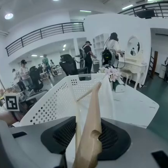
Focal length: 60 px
Using depth, how far is the spot at (73, 103) from the spot at (122, 113)? Around 33.2 cm
Need depth of the spot at (122, 113) from the camera. Around 28.7 cm
The spot at (35, 99) is how far from the camera? Around 18.7 cm
Camera distance of the spot at (84, 88)? Around 38.2 cm
Order the spot at (73, 103) and the spot at (53, 115) by distance to the camera: which is closest? The spot at (53, 115)
Depth to the spot at (60, 35), please. Around 299.8 cm
